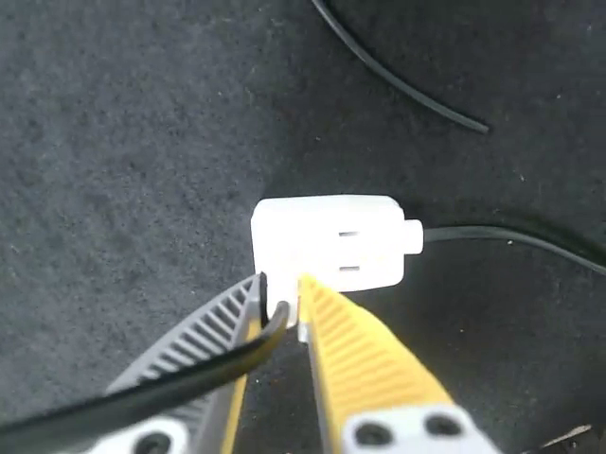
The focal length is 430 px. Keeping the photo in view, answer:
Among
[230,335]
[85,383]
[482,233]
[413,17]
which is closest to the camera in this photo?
[230,335]

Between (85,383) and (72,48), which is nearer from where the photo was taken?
(72,48)

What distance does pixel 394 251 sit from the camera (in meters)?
0.14

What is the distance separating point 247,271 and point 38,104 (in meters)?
0.09

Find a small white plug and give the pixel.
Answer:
(282,282)

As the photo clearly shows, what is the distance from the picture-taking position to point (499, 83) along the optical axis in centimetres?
14.4

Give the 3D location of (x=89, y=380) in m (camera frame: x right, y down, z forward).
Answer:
(-0.086, 0.067, 0.182)

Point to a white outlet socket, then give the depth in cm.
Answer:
(327,241), 13.7 cm

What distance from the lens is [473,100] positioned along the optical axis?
145 millimetres

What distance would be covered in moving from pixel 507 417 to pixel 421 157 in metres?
0.13

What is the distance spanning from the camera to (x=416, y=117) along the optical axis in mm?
147

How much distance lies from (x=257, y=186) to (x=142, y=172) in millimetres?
41

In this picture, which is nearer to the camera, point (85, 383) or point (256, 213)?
point (256, 213)

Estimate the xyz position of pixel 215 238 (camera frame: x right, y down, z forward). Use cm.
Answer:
(-2.9, 0.6, 16.2)

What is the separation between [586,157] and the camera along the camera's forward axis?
0.15 meters

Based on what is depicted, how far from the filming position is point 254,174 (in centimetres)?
15.4

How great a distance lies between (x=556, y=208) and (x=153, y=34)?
0.15 metres

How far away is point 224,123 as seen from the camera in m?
0.15

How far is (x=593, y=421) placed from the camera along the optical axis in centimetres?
19.3
